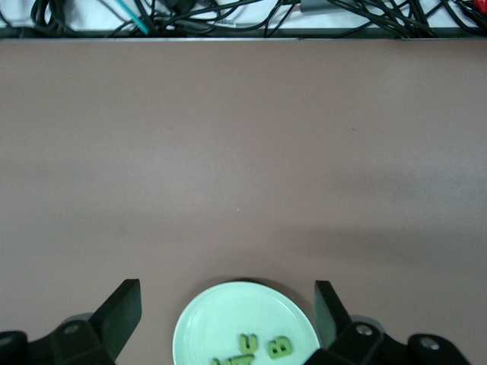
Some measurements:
> In its own camera frame, must the tool tip rise or drop to point straight at the green plate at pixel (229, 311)?
down
> Compute the distance along the gripper's forward axis from the finger tips to the green plate. Give it in inches. Leave out the unit.
9.5
